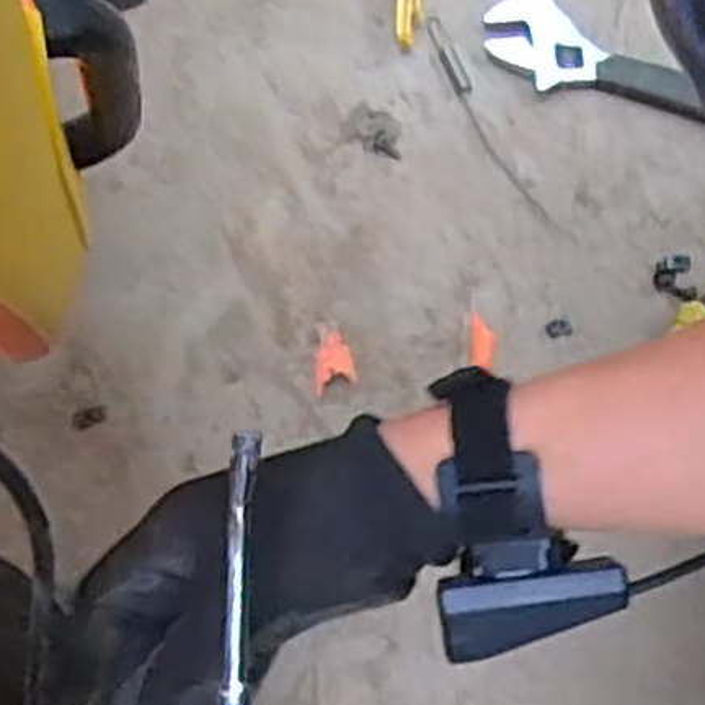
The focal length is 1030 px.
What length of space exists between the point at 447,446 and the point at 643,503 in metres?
0.069

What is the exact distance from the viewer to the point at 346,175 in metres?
0.741

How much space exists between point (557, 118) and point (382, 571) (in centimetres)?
47.2

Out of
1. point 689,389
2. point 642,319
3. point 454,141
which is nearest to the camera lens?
point 689,389

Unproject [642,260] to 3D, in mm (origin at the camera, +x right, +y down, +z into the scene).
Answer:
(198, -63, 687)

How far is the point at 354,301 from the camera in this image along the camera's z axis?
0.703 metres

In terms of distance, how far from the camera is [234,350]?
2.301ft

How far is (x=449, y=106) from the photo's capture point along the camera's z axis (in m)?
0.745

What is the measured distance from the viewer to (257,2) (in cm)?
80.9

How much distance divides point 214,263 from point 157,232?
0.052 metres

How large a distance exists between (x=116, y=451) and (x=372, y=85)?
319mm

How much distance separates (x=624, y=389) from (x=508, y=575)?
0.278 feet

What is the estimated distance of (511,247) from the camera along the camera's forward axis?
699 mm

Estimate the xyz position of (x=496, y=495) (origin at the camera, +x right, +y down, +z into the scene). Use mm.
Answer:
(49, 48, 347)

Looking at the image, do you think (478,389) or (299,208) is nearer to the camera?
(478,389)

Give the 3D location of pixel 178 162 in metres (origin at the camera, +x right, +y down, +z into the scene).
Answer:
(-0.126, -0.140, 0.775)

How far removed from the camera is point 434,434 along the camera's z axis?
35.7 centimetres

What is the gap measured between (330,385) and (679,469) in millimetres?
376

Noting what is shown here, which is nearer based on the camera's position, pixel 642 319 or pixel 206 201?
pixel 642 319

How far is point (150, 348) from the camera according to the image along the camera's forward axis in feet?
2.327

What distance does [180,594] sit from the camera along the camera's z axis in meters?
0.383

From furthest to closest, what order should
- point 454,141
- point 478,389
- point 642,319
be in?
point 454,141
point 642,319
point 478,389
